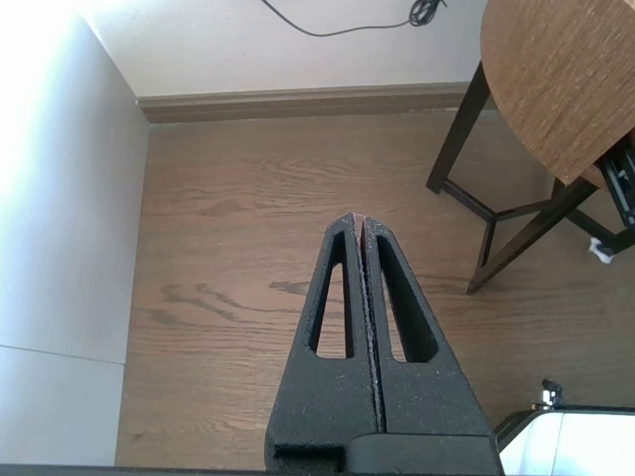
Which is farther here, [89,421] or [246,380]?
[246,380]

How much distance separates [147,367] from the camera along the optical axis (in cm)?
76.8

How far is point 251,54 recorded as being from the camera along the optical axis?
0.777m

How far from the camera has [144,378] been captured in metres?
0.763

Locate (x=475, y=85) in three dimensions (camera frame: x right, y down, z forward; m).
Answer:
(0.213, -0.205, 0.578)

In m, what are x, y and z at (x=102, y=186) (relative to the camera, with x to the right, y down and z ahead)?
(-0.358, -0.085, 0.721)

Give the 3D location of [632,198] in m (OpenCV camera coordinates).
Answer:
(0.247, -0.031, 0.334)

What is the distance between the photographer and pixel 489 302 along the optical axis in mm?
782

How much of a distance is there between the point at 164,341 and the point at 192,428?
15.9 centimetres

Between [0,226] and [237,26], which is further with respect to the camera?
[237,26]

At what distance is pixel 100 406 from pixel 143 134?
52.7 cm

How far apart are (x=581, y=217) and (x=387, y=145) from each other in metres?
0.393

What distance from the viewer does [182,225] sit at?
2.812 feet

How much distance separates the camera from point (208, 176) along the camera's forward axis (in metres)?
0.893

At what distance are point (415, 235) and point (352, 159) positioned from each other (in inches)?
8.09

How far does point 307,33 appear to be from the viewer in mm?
733

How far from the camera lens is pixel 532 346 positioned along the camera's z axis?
0.752 metres

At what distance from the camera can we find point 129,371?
0.768 meters

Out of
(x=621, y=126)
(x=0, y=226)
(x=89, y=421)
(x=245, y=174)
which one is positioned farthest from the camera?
(x=245, y=174)

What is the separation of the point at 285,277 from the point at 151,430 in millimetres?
348

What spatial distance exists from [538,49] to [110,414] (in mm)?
781

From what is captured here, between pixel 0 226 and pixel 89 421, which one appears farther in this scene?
pixel 89 421

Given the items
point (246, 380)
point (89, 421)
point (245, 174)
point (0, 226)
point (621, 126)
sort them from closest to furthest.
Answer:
point (621, 126) → point (0, 226) → point (89, 421) → point (246, 380) → point (245, 174)
